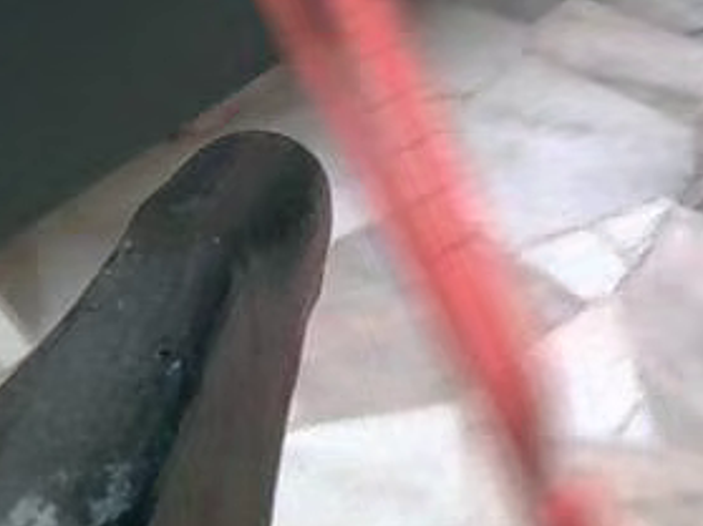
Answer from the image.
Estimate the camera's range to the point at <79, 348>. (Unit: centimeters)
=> about 6.9 centimeters
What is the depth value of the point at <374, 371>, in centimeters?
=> about 92.5 centimeters
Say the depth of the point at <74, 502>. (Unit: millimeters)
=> about 61 millimeters
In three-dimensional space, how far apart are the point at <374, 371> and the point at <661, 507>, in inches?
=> about 10.9 inches
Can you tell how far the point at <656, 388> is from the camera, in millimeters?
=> about 847 millimeters
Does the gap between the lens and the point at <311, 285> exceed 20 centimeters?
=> no
